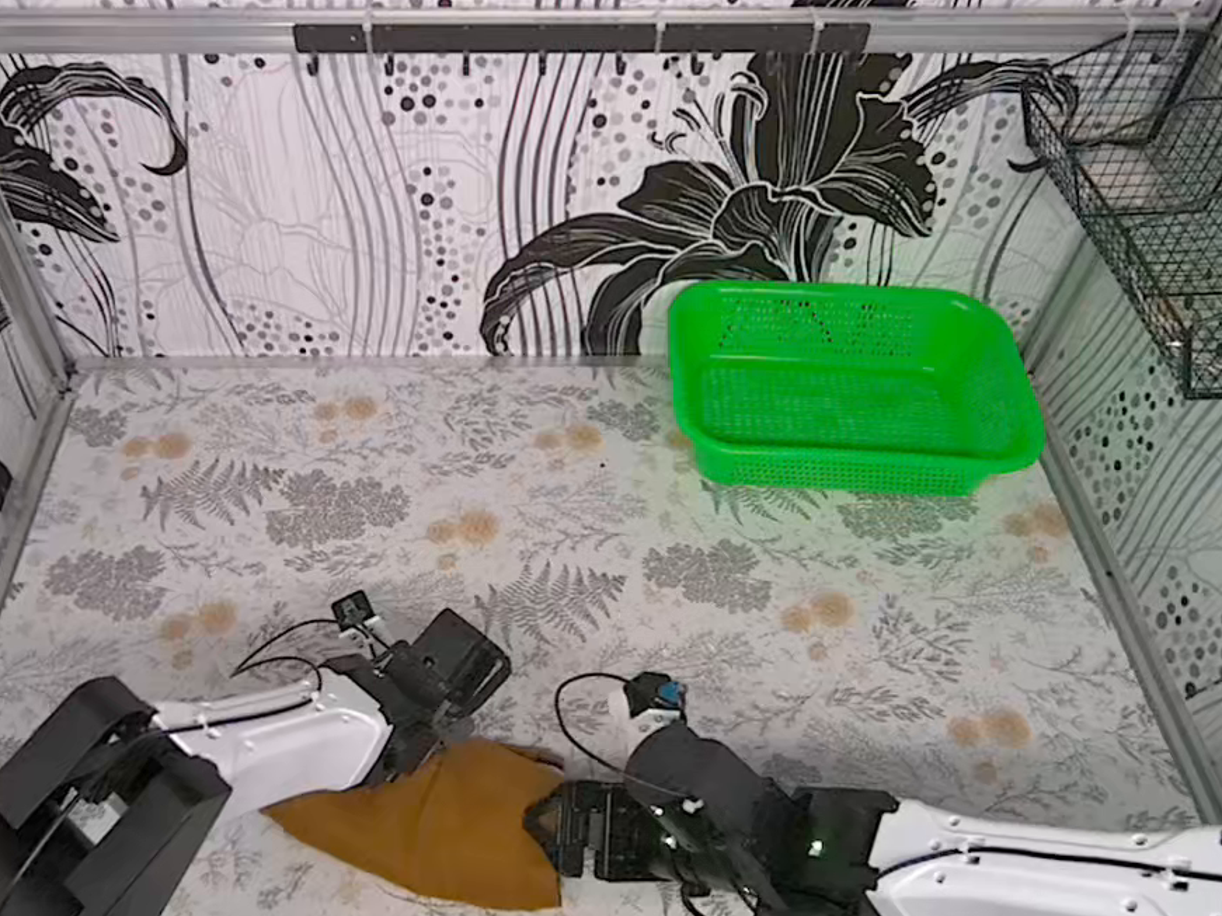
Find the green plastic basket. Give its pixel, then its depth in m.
(827, 386), 1.214 m
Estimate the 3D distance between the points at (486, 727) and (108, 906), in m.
0.517
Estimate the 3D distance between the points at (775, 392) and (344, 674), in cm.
71.8
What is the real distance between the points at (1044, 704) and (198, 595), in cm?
81.9
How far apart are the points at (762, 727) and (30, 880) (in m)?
0.666
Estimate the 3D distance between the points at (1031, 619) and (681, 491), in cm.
36.4
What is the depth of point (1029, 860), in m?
0.518
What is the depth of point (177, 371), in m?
1.235
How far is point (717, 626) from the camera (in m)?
1.013
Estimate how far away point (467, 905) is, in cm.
84.0
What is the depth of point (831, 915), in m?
0.591
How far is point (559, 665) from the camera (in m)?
0.981
